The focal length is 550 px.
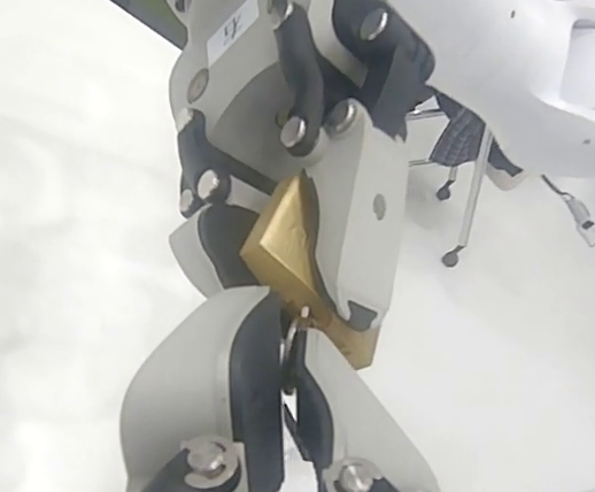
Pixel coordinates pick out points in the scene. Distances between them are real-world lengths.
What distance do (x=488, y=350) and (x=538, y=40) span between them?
196.8 cm

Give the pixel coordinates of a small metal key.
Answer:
(292, 343)

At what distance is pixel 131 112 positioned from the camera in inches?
21.34

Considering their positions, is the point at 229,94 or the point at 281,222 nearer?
the point at 281,222

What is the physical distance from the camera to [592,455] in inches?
88.11

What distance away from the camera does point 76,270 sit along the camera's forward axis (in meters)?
0.393

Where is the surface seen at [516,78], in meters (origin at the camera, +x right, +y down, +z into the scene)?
(0.144, -0.110, 0.380)

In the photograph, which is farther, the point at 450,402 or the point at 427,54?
the point at 450,402

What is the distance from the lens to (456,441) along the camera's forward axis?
1669mm

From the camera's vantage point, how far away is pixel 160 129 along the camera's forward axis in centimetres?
55.6

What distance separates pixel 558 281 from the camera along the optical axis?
323.8 cm

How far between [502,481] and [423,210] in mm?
1229

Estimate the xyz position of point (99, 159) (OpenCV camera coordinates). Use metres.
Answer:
(-0.166, -0.072, 0.477)

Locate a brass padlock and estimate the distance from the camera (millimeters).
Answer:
(298, 259), 131 millimeters

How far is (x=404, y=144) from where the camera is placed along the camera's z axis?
0.148 metres

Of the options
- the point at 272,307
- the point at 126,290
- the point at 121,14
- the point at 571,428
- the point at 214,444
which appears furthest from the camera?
the point at 571,428

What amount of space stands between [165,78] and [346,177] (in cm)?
52.6

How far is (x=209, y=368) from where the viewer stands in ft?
0.324

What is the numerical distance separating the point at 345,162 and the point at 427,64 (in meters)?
0.038
